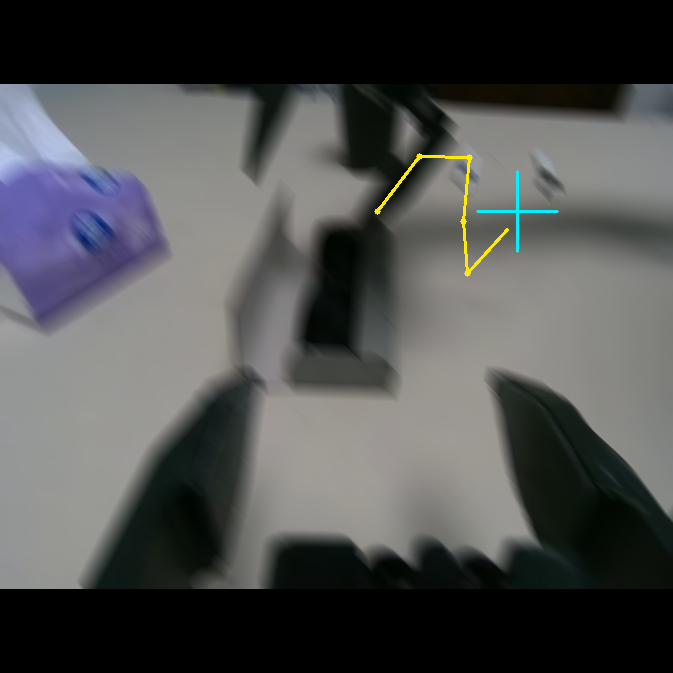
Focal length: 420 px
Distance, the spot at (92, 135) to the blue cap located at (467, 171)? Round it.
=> The spot at (92, 135) and the blue cap located at (467, 171) are 0.60 meters apart.
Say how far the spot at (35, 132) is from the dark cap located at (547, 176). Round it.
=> distance from the spot at (35, 132) to the dark cap located at (547, 176) is roughly 0.45 meters
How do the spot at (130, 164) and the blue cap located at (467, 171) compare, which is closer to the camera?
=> Of the two, the spot at (130, 164) and the blue cap located at (467, 171), the one nearest the camera is the blue cap located at (467, 171).
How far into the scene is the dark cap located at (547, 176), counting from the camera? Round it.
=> The scene depth at the dark cap located at (547, 176) is 0.42 meters.
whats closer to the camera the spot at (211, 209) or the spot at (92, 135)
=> Between the spot at (211, 209) and the spot at (92, 135), the one more in the foreground is the spot at (211, 209).
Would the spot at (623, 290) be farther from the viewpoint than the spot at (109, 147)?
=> No.
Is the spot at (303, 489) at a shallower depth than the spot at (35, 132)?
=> Yes.
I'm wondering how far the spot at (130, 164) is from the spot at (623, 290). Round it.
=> distance from the spot at (623, 290) to the spot at (130, 164) is roughly 0.57 meters
